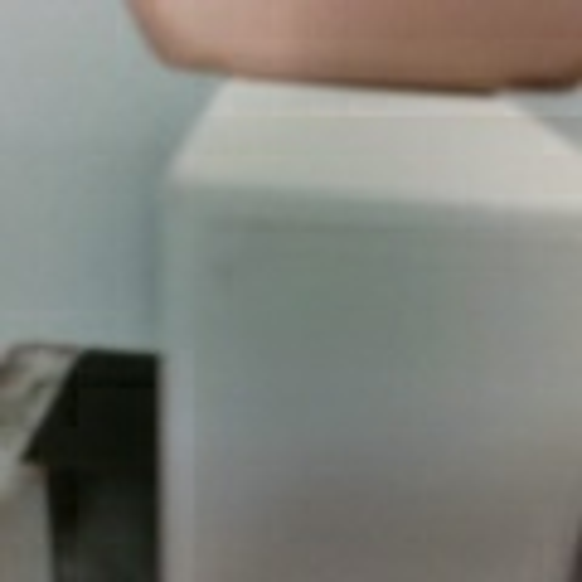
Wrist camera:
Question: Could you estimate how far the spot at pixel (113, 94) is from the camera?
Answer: Around 21.3 cm.

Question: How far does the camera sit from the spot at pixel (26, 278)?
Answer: Around 23.2 cm.

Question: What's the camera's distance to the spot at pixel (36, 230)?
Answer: Around 22.7 cm.

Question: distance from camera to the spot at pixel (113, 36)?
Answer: Around 20.7 cm.

